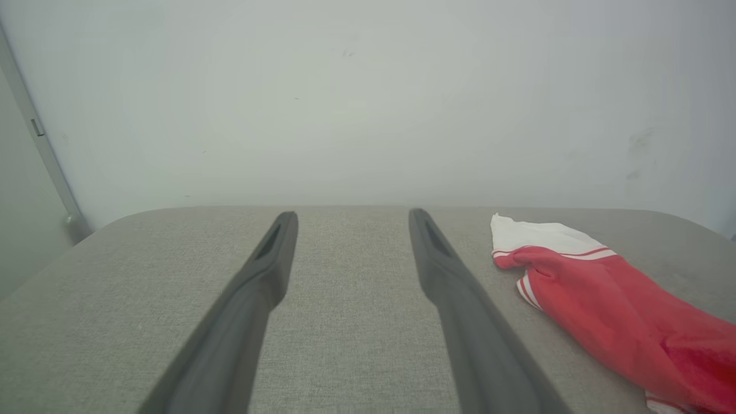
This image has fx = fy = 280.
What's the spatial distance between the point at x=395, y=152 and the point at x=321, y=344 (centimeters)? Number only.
46.9
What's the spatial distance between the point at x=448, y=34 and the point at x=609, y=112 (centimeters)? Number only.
43.5
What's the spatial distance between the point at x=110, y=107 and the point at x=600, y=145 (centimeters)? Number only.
110.7
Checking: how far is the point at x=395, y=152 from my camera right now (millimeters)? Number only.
640
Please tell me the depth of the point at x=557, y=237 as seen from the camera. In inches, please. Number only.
15.8
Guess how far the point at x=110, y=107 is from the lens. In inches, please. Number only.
22.0
